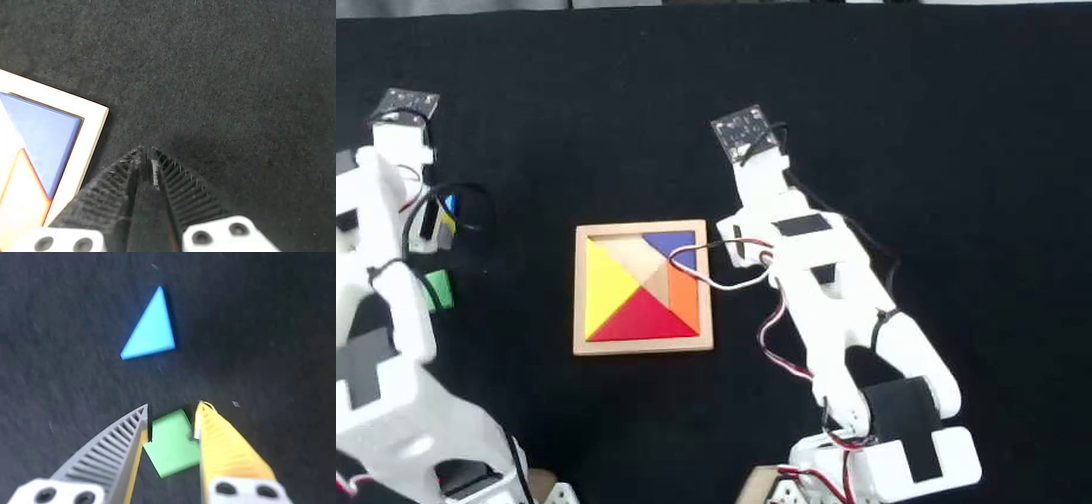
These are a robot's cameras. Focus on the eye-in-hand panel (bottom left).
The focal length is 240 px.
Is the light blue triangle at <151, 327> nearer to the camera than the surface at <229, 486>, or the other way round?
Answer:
surface at <229, 486>
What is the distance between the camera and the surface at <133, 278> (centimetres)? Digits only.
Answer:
13.9
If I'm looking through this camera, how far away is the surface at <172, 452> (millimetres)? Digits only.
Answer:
157
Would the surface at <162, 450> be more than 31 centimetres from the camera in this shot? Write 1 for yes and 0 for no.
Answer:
0
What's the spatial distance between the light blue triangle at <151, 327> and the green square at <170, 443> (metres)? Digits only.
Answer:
0.076
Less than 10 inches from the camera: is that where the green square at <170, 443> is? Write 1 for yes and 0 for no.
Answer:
1
